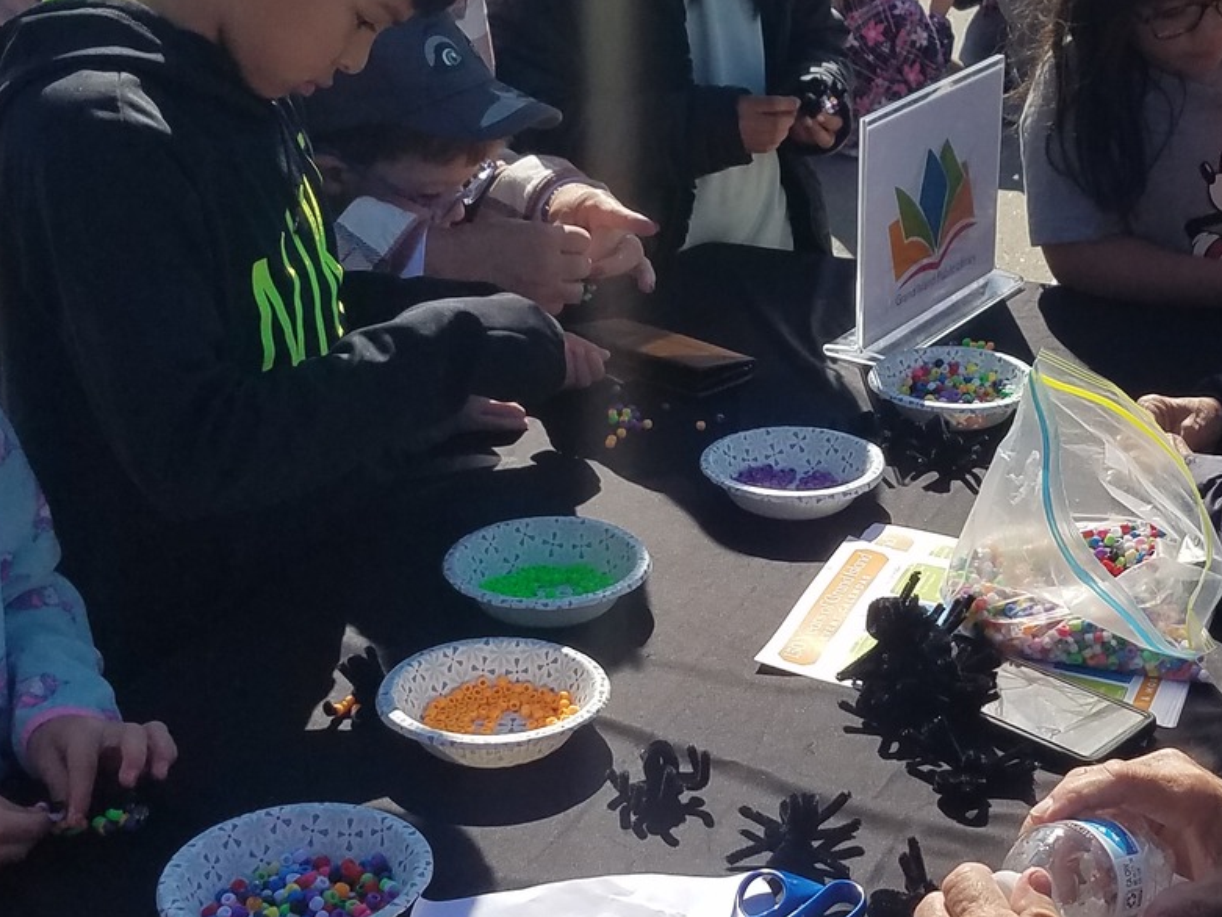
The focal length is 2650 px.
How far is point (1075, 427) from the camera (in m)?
1.723
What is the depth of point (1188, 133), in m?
2.310
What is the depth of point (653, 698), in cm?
159.0
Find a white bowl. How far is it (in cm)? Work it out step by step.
Location: (273, 848)
Opposite edges: (154, 903), (434, 855)
Size in the image = √((434 − 154)² + (903 − 855)²) = 284 px
Physical size ≈ 14.6 cm
Depth = focal length × physical size ÷ size in the image = 2650 × 14.6 ÷ 284 = 136.2 cm
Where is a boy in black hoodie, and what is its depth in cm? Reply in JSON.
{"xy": [229, 215], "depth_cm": 166.8}
